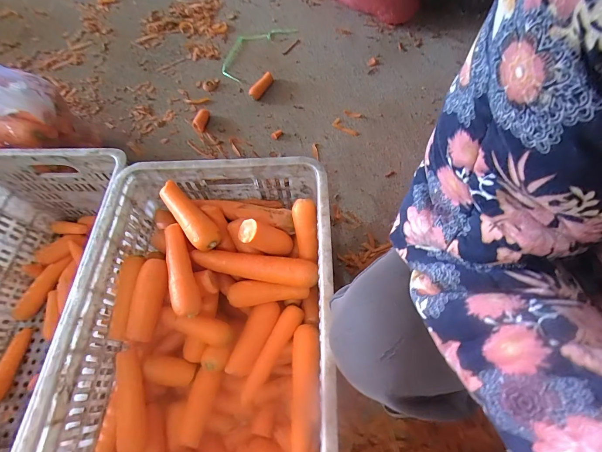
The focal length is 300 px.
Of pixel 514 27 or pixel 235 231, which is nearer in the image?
pixel 514 27

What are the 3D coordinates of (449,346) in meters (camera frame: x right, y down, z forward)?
(0.115, 0.092, 0.231)

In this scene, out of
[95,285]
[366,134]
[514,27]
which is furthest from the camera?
[366,134]

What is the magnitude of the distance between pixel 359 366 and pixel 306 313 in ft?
0.87

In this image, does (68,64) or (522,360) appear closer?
(522,360)

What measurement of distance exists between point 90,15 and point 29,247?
649mm

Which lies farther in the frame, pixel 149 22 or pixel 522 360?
pixel 149 22

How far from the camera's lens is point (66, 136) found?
2.043ft

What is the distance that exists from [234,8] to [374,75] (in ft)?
1.47

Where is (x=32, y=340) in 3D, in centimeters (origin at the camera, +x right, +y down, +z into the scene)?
(-54.7, 23.3, 61.2)

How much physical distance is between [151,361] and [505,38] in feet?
1.78

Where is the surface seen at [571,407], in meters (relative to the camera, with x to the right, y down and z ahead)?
(0.143, 0.096, 0.159)

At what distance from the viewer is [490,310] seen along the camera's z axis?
0.667 feet

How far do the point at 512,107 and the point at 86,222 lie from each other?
79.5cm

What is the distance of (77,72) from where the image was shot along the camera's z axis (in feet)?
2.76

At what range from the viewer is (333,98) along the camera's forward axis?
0.89 meters

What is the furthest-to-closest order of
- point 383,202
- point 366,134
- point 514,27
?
point 366,134, point 383,202, point 514,27

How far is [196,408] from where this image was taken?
45.2 centimetres

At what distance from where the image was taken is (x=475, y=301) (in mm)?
213

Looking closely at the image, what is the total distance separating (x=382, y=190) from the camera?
783 mm

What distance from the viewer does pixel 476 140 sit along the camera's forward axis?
0.617 ft

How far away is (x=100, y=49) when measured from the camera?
0.86m

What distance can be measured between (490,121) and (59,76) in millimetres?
1062
